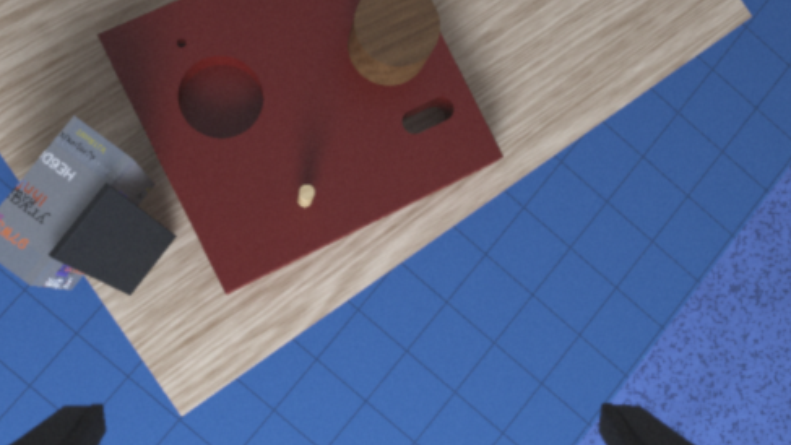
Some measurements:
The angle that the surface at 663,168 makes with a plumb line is 90 degrees.
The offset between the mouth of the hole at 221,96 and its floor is 1.5 cm.
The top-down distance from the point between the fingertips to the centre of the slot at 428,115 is 15.1 cm.
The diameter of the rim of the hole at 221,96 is 4.7 cm.
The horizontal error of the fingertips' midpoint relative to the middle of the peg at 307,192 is 8.2 cm.
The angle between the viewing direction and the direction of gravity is 12 degrees.
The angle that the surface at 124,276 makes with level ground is 72 degrees.
